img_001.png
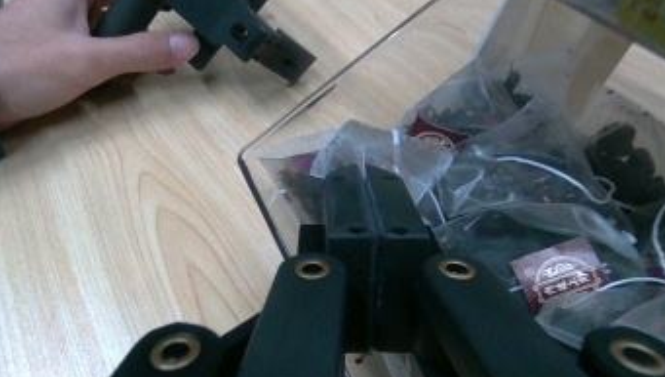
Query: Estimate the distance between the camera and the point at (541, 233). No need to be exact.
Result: 96 millimeters
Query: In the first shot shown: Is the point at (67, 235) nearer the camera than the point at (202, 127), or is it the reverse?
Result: the point at (67, 235)
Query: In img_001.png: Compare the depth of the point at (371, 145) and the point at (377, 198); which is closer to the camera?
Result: the point at (377, 198)
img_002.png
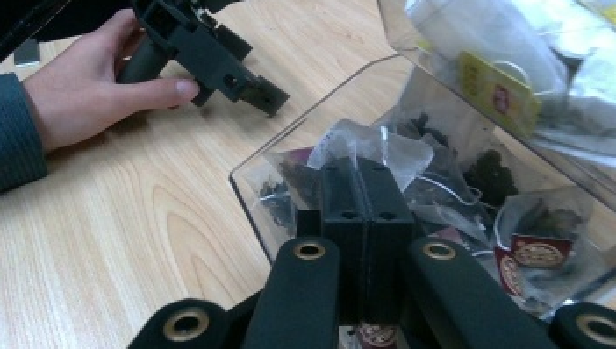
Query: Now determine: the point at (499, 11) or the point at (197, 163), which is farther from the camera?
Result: the point at (197, 163)
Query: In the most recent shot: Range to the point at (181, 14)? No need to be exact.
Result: 261 millimeters
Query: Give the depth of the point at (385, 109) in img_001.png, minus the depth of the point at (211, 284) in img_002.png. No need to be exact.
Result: 62 millimeters
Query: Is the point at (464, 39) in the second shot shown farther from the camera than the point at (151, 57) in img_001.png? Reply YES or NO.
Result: NO
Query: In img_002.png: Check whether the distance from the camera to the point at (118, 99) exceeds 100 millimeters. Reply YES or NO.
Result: YES
